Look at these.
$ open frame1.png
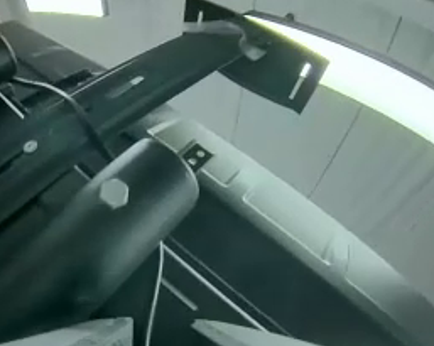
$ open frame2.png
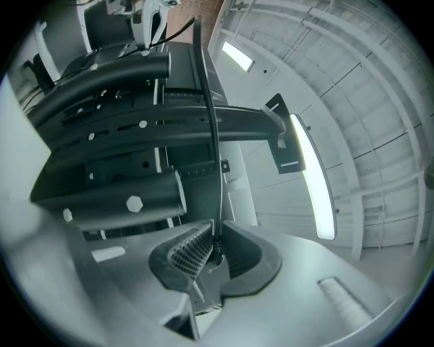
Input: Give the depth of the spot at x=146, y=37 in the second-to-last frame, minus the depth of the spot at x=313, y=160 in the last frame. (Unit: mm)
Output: 1122 mm
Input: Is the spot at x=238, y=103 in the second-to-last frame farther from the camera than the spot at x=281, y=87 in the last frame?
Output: yes
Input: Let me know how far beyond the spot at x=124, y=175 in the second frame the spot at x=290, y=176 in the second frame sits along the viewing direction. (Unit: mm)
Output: approximately 1140 mm
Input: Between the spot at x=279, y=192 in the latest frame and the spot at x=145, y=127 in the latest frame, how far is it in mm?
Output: approximately 1775 mm
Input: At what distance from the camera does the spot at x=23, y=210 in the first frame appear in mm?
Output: approximately 137 mm
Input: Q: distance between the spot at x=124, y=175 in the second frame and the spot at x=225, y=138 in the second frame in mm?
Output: approximately 158 mm
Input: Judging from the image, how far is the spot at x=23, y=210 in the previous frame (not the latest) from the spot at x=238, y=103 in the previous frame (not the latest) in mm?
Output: approximately 1679 mm
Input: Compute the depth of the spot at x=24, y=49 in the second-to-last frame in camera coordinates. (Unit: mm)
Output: approximately 390 mm
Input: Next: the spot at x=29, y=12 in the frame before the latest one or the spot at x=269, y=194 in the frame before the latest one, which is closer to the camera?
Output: the spot at x=269, y=194 in the frame before the latest one
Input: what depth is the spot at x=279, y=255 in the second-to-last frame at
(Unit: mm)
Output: approximately 263 mm
